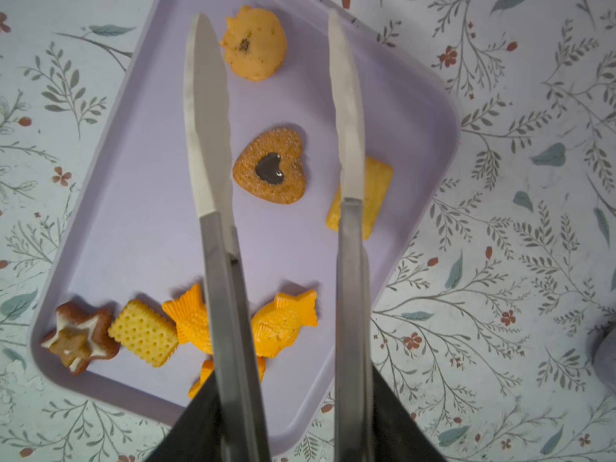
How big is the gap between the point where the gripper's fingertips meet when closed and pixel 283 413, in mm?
168

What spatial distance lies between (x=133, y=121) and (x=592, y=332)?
436 millimetres

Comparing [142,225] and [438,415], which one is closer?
[142,225]

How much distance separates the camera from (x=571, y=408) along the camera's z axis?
27.6 centimetres

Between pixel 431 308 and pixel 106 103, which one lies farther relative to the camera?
pixel 431 308

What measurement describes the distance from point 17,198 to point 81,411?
164 millimetres

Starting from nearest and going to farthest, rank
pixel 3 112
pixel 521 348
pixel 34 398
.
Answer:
1. pixel 3 112
2. pixel 34 398
3. pixel 521 348

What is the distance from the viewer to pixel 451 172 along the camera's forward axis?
21.5cm

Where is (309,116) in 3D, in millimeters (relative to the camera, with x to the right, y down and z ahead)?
(1, -79, 190)

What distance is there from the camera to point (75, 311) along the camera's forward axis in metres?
0.181

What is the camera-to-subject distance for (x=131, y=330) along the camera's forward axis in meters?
0.186

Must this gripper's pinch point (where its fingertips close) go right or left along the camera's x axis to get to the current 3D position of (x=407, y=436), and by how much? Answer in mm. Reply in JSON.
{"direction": "right", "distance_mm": 28}

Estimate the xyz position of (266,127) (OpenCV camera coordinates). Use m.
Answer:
(-0.031, -0.071, 0.187)

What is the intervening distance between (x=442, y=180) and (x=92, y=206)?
260mm

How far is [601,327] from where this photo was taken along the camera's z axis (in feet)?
0.863

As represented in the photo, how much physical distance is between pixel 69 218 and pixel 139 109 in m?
0.090

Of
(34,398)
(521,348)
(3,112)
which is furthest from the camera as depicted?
(521,348)

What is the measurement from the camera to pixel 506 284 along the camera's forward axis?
240mm

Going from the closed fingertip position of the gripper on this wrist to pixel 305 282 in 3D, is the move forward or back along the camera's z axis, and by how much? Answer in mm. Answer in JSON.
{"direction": "forward", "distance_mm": 115}

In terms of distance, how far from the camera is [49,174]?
0.172 metres

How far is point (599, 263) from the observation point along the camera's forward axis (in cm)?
25.0

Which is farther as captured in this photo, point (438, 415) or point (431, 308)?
point (438, 415)

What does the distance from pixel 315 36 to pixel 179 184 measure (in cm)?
13.9

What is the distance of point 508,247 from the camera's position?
234 mm

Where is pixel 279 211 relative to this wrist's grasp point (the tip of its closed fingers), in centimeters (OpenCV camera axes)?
(-1.8, -6.3, 10.3)

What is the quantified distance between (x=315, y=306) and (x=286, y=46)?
0.182m

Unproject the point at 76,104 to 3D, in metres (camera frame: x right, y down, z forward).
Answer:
(-0.158, -0.080, 0.167)
